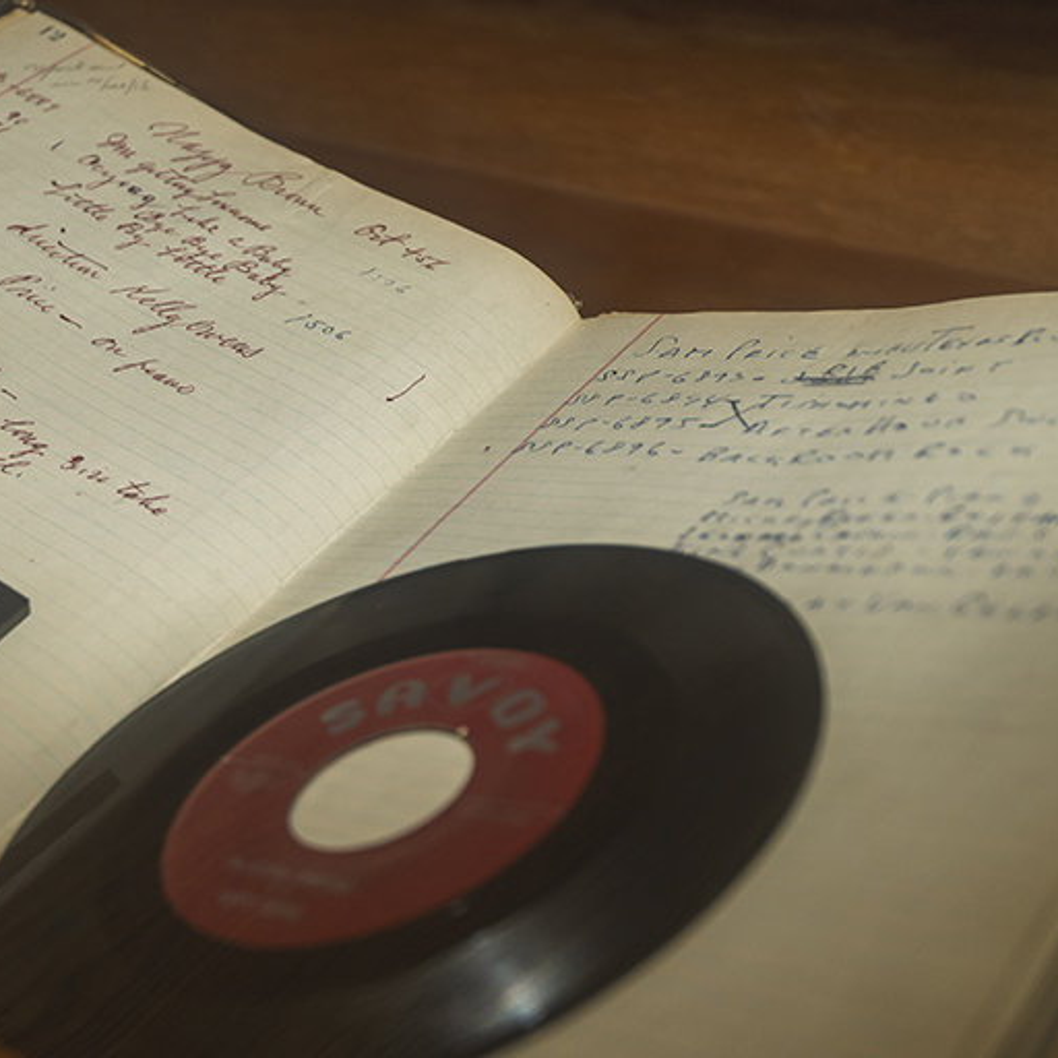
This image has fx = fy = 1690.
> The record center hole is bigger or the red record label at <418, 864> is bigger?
the red record label
